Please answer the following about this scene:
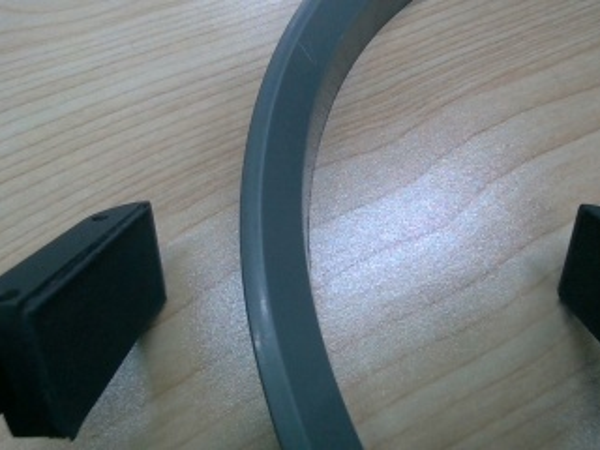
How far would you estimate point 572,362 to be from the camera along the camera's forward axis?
86mm

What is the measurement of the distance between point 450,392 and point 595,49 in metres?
0.116

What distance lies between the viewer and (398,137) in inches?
4.39

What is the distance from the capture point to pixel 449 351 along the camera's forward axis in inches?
3.50

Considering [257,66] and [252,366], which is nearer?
[252,366]

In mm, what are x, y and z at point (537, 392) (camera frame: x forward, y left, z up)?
(84, -52, -37)

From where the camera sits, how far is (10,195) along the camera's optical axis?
0.366 feet

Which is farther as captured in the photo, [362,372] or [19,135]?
[19,135]

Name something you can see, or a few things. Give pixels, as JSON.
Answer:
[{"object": "grey ring", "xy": [280, 282]}]

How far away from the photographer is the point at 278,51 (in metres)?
0.099

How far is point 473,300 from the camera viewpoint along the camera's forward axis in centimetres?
9.3

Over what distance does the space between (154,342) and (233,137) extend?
5.6 cm

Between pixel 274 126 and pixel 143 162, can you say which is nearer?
pixel 274 126

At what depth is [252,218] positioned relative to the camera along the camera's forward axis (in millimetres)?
81

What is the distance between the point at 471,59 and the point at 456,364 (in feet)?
0.298

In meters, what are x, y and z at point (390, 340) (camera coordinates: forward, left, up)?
(0.091, -0.021, -0.026)

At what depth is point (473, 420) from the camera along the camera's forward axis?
83 millimetres

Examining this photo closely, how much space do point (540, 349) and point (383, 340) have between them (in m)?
0.036
